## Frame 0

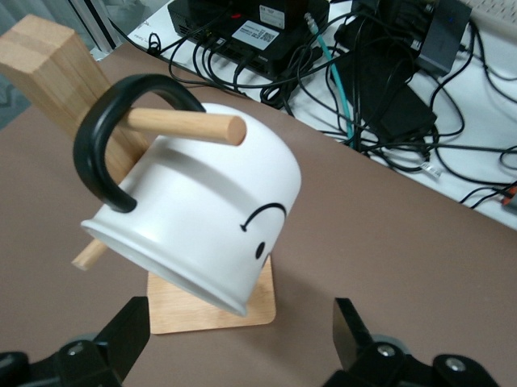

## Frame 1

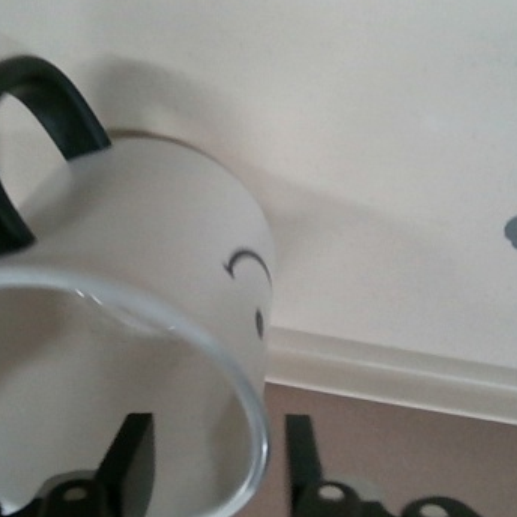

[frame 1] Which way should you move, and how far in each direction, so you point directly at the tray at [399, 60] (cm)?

Right by 5.3 centimeters and up by 11.6 centimeters

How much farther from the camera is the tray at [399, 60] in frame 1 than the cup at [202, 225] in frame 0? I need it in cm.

3.9 centimeters

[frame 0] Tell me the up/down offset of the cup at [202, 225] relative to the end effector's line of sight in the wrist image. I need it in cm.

Up by 5.3 centimeters

